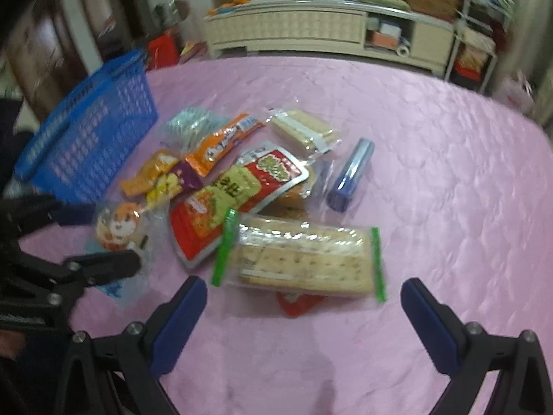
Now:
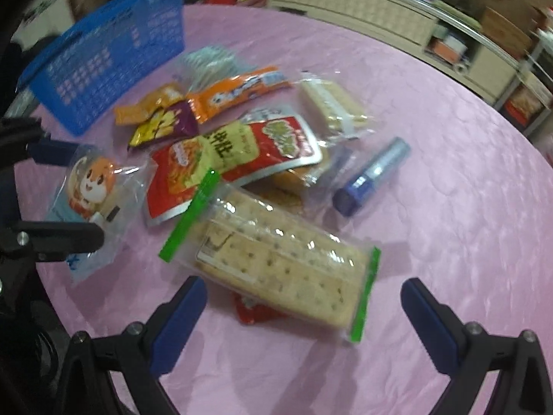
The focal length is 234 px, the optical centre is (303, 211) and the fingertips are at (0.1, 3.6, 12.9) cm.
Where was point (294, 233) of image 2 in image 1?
[308, 234]
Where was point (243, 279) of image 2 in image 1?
[281, 278]
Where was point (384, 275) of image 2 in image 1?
[387, 244]
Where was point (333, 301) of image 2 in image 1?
[354, 274]
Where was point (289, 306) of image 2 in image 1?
[322, 287]
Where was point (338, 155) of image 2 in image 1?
[320, 168]
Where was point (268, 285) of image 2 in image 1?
[301, 277]
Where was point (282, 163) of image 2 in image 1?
[281, 187]
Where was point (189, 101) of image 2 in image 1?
[186, 161]
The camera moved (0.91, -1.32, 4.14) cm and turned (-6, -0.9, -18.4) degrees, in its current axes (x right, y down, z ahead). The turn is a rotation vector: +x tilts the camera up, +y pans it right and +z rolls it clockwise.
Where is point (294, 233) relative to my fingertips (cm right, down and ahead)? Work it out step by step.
Match in image 1: (308, 234)
Lens distortion: small
With the camera's turn undone = (308, 234) rotated by (6, 0.9, 18.4) degrees = (308, 211)
Parallax in y = 211 − 233 = -22 px
Pixels from centre = 211 − 211 = 0 px
Depth = (focal length × move down − pixels from centre × move ahead) / parallax = (234 × (-1.32) − 0 × 4.14) / (-22) = (-308.88 − 0) / (-22) = -308.88 / (-22) = 14.0 cm
Right of the camera = (x − centre x) × depth / focal length = (294 − 303) × 14.0 / 234 = -0.5 cm
Down from the camera = (y − centre y) × depth / focal length = (233 − 211) × 14.0 / 234 = 1.3 cm
Offset = (right, down, depth) − fingertips = (-0.5, 1.3, 14.0) − (0.1, 3.6, 12.9) = (-0.6, -2.3, 1.1) cm
If I closed now, would that point be between the fingertips? no
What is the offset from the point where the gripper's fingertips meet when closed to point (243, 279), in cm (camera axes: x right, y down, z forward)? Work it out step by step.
Match in image 1: (281, 278)
Lens distortion: small
With the camera's turn undone = (281, 278) rotated by (6, 0.9, 18.4) degrees = (269, 243)
Parallax in y = 243 − 279 = -36 px
Pixels from centre = 243 − 211 = 32 px
Depth = (focal length × move down − pixels from centre × move ahead) / parallax = (234 × (-1.32) − 32 × 4.14) / (-36) = (-308.88 − 132.48) / (-36) = -441.36 / (-36) = 12.3 cm
Right of the camera ≈ -3.3 cm
Down from the camera ≈ 3.7 cm
Offset = (right, down, depth) − fingertips = (-3.3, 3.7, 12.3) − (0.1, 3.6, 12.9) = (-3.4, 0.1, -0.6) cm
If I closed now, would that point be between the fingertips? maybe
